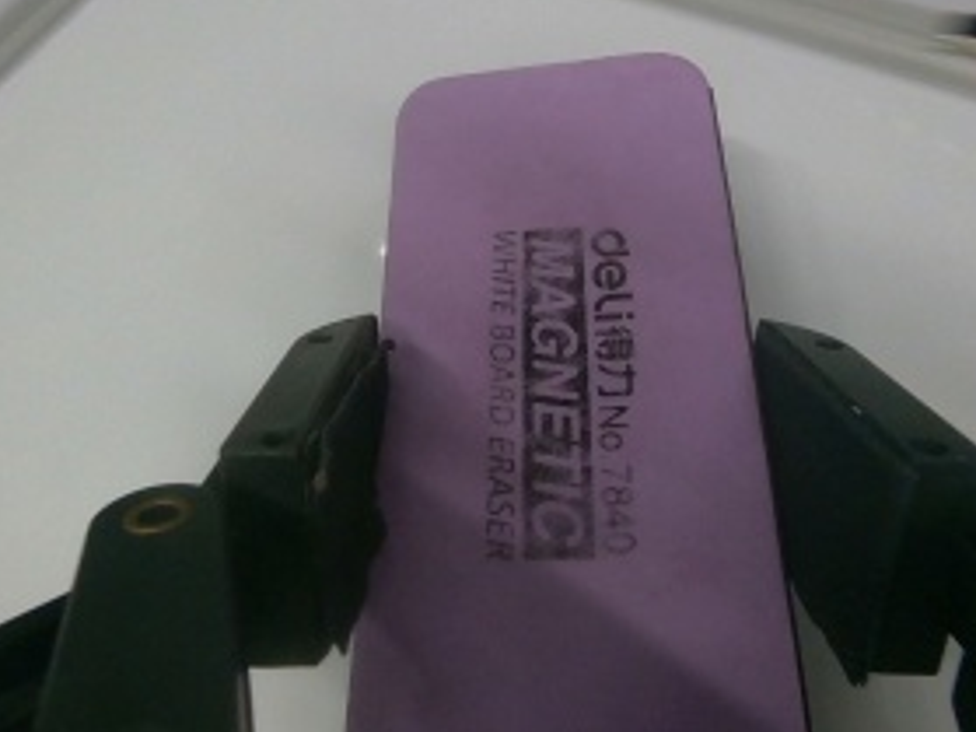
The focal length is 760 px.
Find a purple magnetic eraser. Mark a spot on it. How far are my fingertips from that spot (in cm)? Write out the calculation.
Where the fingertips would meet: pixel (548, 398), depth ≈ 11.2 cm
Purple magnetic eraser: pixel (575, 632), depth ≈ 7.7 cm
Ahead = object depth - fingertip depth = 7.7 - 11.2 = -3.5 cm
Right of the fingertips ≈ 0.0 cm
Down from the fingertips ≈ 2.1 cm
Distance = √(ahead² + right² + down²) = √((-3.5)² + 0.0² + 2.1²) = 4.1 cm
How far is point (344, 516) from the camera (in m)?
0.08
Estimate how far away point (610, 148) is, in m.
0.10
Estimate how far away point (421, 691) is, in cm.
7.7
